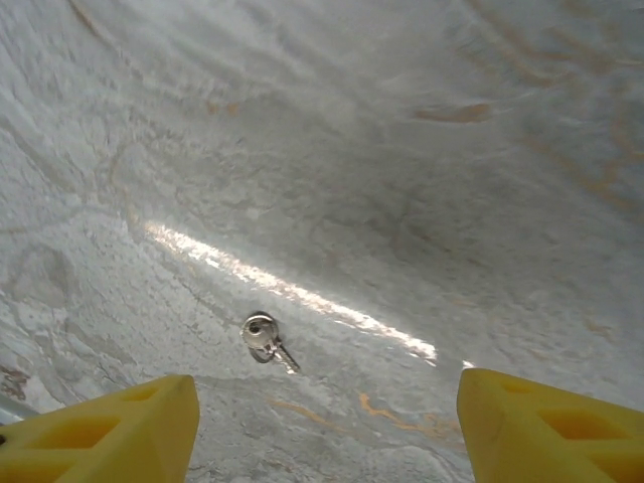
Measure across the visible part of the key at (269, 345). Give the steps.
Actual size: about 1.3 cm
Edge pixels: (252, 355), (280, 340)
Apparent size = sqrt((280 - 252)^2 + (355 - 340)^2) = 32 px
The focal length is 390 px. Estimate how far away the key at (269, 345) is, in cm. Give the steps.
Distance = focal length * actual size / apparent size = 390 * 1.3 / 32 = 15.8 cm
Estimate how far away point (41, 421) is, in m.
0.070
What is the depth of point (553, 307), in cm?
13.8
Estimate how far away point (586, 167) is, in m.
0.126
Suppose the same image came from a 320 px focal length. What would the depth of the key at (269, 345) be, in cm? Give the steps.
Distance = focal length * actual size / apparent size = 320 * 1.3 / 32 = 13.0 cm
